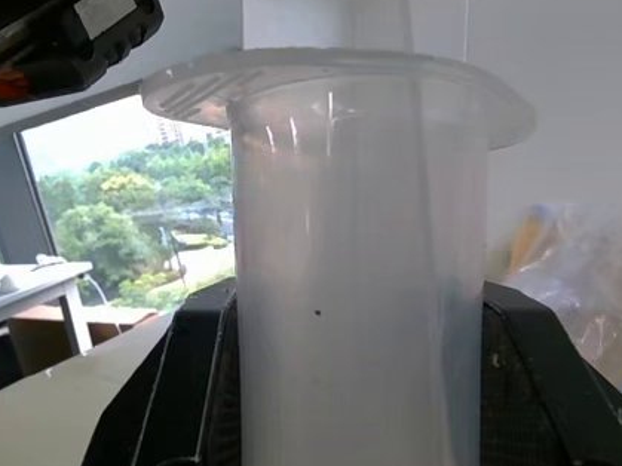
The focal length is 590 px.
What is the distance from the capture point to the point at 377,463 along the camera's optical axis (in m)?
0.074

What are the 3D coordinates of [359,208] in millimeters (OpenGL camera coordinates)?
(6, 3, -75)

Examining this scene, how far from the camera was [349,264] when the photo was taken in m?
0.074

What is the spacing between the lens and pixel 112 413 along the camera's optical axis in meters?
0.063

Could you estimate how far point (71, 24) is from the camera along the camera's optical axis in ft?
0.388

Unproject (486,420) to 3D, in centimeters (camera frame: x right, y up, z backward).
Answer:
(2.2, -2.4, -7.5)

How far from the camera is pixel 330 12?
8.1 centimetres

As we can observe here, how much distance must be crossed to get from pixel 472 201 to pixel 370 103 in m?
0.019

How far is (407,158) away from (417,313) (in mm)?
20

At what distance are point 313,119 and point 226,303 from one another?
28 millimetres

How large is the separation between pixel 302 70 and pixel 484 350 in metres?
0.043

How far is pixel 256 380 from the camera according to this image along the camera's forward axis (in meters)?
0.078

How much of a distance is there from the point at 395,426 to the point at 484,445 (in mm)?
12

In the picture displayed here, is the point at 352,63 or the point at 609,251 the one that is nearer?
the point at 352,63

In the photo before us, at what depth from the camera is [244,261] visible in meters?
0.080

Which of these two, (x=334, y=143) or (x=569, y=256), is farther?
(x=569, y=256)

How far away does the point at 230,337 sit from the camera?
0.079 metres

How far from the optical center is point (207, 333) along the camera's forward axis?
0.076 m

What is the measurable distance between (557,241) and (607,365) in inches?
5.21

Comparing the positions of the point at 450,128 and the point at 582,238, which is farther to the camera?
the point at 582,238

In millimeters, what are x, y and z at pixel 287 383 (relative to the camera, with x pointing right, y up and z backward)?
(-3, -20, -76)
